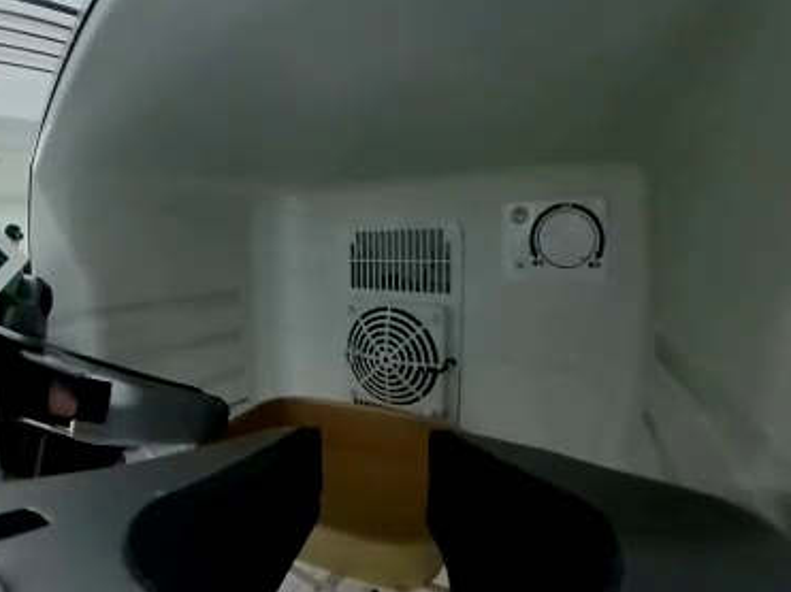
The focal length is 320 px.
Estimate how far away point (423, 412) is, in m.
0.236
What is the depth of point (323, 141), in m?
0.181
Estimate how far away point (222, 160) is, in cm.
20.8
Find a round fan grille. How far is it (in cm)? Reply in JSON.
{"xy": [391, 348], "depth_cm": 23.9}
